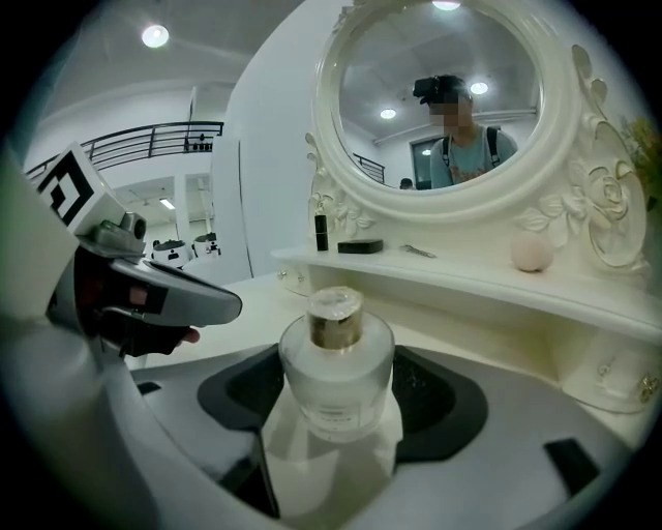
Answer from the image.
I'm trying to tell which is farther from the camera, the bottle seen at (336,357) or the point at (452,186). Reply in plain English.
The point at (452,186) is the more distant one.
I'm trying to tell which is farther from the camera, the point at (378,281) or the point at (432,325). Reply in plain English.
The point at (378,281) is the more distant one.
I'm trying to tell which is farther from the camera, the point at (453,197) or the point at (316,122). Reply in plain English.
The point at (316,122) is the more distant one.
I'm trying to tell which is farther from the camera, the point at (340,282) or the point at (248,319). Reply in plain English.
The point at (340,282) is the more distant one.
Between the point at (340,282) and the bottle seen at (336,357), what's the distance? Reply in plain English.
Roughly 26.3 cm.
